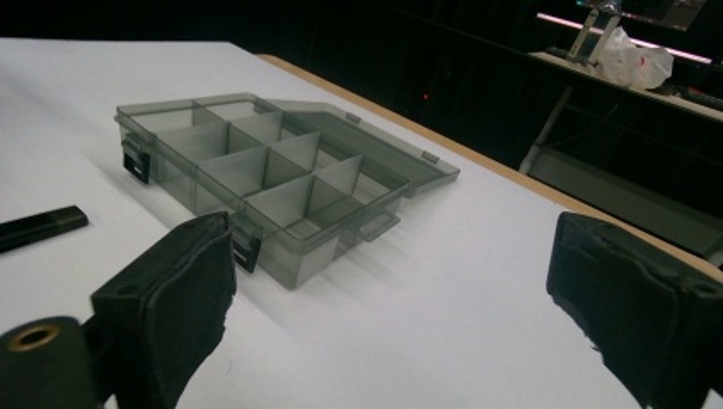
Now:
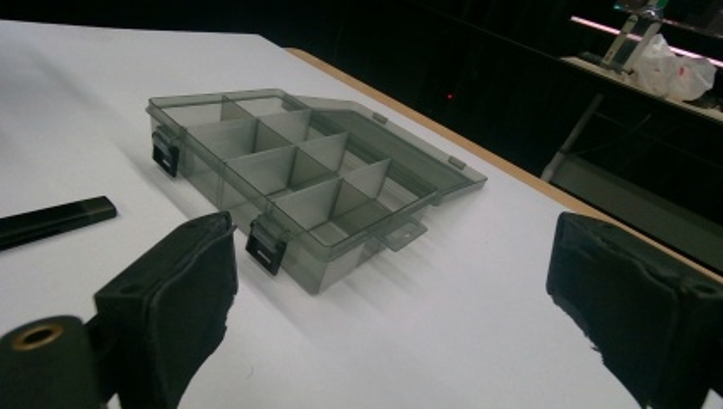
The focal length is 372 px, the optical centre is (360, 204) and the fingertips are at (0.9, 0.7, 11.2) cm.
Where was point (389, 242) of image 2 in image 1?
[364, 235]
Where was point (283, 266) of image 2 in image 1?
[259, 263]
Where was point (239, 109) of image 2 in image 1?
[210, 114]
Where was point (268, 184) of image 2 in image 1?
[242, 185]
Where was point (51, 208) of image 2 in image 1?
[19, 220]
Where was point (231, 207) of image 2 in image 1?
[205, 209]
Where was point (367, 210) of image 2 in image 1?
[342, 205]
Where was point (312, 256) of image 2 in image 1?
[288, 251]
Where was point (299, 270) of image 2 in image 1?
[275, 266]
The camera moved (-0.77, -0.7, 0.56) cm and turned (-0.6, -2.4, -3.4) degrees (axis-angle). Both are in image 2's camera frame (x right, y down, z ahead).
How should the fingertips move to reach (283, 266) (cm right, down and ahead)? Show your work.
Match in image 1: (259, 263)
Lens distortion: small
Corrected for the turn = (259, 263) rotated by (0.6, 2.4, 3.4) degrees = (273, 253)
Parallax in y = 253 - 266 = -13 px
Pixels from centre = 253 - 204 = 49 px
Depth = (focal length * move down - pixels from centre * move ahead) / parallax = (372 * (-0.7) - 49 * 0.56) / (-13) = (-260.4 - 27.44) / (-13) = -287.84 / (-13) = 22.1 cm
Right of the camera = (x - centre x) * depth / focal length = (283 - 360) * 22.1 / 372 = -4.6 cm
Down from the camera = (y - centre y) * depth / focal length = (266 - 204) * 22.1 / 372 = 3.7 cm
From the fingertips = (right, down, depth) - fingertips = (-4.6, 3.7, 22.1) - (0.9, 0.7, 11.2) = (-5.5, 3.0, 10.9) cm
Between the fingers? no
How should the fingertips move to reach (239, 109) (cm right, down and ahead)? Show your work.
Match in image 1: (210, 114)
Lens distortion: small
Corrected for the turn = (210, 114) rotated by (0.6, 2.4, 3.4) degrees = (233, 103)
Parallax in x = 233 - 239 = -6 px, too small to triangulate
Estimated depth: about 31.4 cm
Right of the camera = (x - centre x) * depth / focal length = (239 - 360) * 31.4 / 372 = -10.2 cm
Down from the camera = (y - centre y) * depth / focal length = (109 - 204) * 31.4 / 372 = -8.0 cm
From the fingertips = (right, down, depth) - fingertips = (-10.2, -8.0, 31.4) - (0.9, 0.7, 11.2) = (-11.1, -8.7, 20.2) cm
Between the fingers? no
